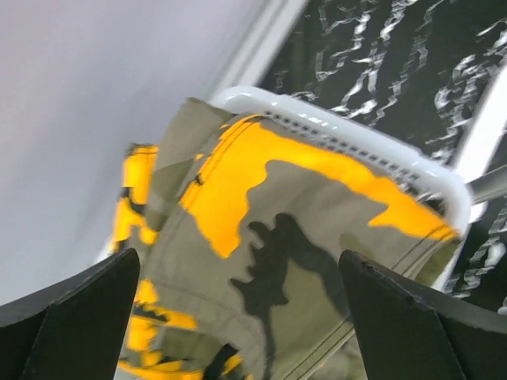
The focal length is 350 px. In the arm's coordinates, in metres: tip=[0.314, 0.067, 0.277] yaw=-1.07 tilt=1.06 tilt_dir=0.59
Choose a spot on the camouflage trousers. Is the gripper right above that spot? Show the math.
Camouflage trousers: pixel (240, 215)
Spot straight below the gripper: (270, 269)
Gap right in the picture ~ -0.023 m
Gap up in the picture ~ 0.042 m
Picture right, in the arm's axes = (cos(yaw), sin(yaw)) = (cos(-1.07), sin(-1.07)) = (0.480, -0.877)
Picture up, in the arm's axes = (-sin(yaw), cos(yaw)) = (0.877, 0.480)
Move = gap right * picture right + gap up * picture up = -0.023 * (0.480, -0.877) + 0.042 * (0.877, 0.480) = (0.026, 0.040) m
Goal = tip + move = (0.314, 0.067) + (0.026, 0.040) = (0.340, 0.107) m
Distance to move = sqrt(0.026**2 + 0.040**2) = 0.048 m
Lined up (within 0.02 m)? 0.048 >= 0.02, so no
